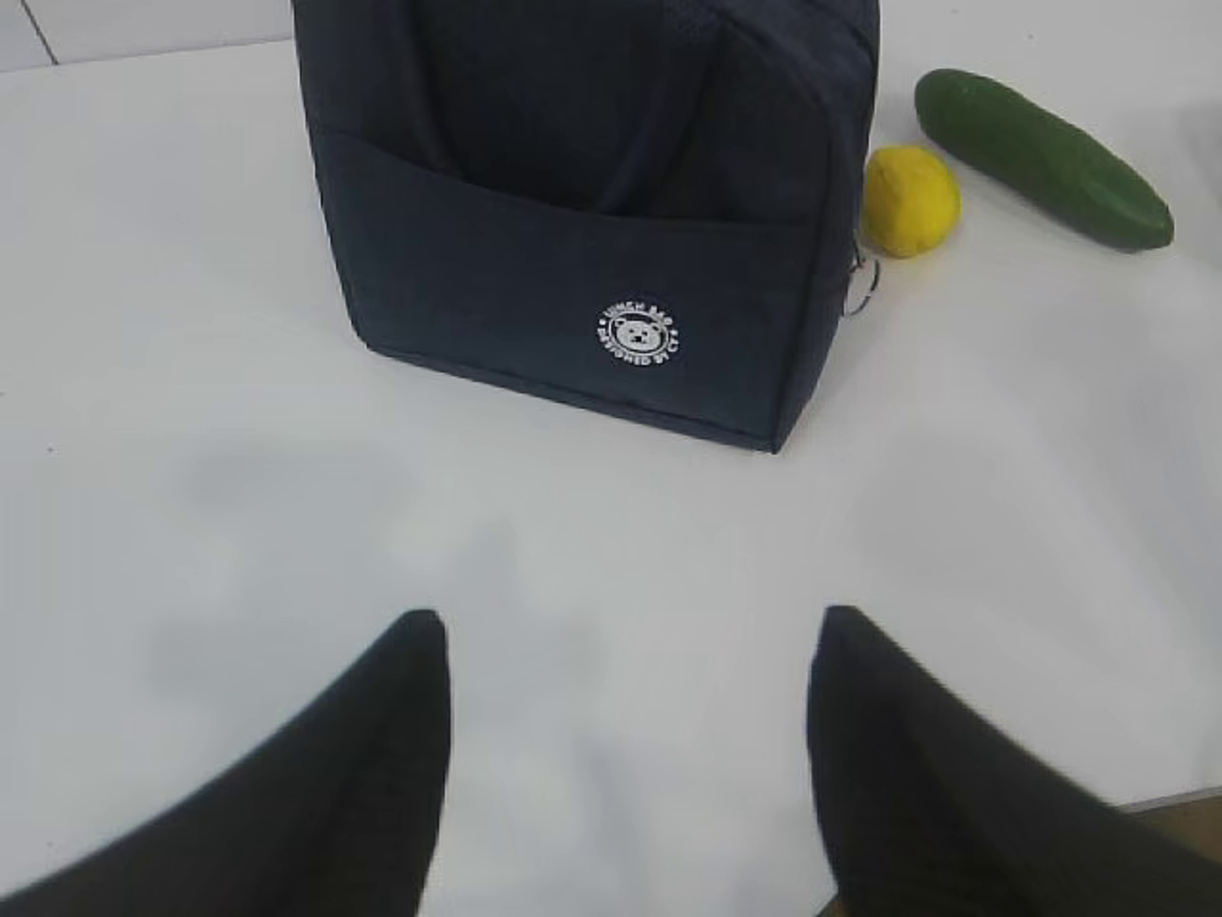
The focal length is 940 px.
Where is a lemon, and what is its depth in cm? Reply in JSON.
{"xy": [911, 197], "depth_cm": 48.7}
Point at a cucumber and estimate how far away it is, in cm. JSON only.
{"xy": [1041, 130], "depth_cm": 51.3}
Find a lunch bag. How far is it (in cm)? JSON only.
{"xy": [575, 213], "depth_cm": 35.3}
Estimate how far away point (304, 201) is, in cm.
54.8
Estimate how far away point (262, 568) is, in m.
0.40
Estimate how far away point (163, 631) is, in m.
0.38
